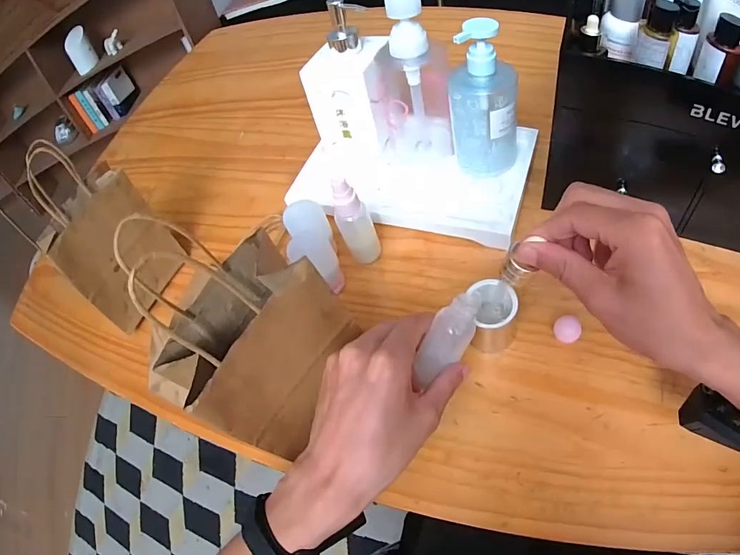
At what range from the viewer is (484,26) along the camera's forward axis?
0.33m

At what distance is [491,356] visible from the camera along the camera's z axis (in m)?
0.36

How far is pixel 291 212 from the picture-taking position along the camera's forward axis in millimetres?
401

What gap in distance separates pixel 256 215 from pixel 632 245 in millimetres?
426

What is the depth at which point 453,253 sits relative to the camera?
0.42 m

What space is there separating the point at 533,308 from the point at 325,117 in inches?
11.55

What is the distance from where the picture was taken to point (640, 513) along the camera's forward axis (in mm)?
260

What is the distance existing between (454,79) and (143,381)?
44.1 centimetres

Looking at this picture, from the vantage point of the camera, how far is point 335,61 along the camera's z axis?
399 millimetres

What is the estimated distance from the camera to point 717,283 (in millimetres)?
331

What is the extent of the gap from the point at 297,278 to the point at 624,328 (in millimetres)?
196

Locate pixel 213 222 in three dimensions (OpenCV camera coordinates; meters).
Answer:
(-0.202, -0.070, 0.533)

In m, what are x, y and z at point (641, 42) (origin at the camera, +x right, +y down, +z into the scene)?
(0.188, -0.184, 0.248)

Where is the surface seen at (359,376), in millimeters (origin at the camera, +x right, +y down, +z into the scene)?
(-7, 60, 265)

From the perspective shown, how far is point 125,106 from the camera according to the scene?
177.8 cm

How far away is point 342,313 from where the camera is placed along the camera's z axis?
0.32m
